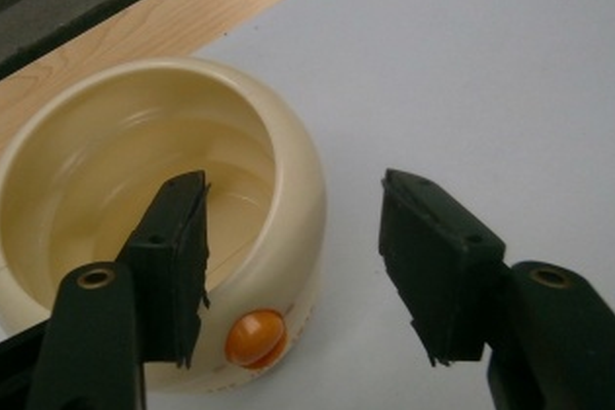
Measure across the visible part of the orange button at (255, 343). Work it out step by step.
True span ≈ 1.3 cm
Opposite edges: (255, 311), (255, 368)
Apparent span = 368 - 311 = 57 px
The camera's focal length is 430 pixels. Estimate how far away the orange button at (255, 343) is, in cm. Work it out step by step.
Depth = focal length * true span / apparent span = 430 * 1.3 / 57 = 9.8 cm
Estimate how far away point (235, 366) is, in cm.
9.1
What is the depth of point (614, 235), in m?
0.19
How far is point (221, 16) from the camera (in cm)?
31.5
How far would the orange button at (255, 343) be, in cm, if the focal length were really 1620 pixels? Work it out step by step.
Depth = focal length * true span / apparent span = 1620 * 1.3 / 57 = 36.9 cm
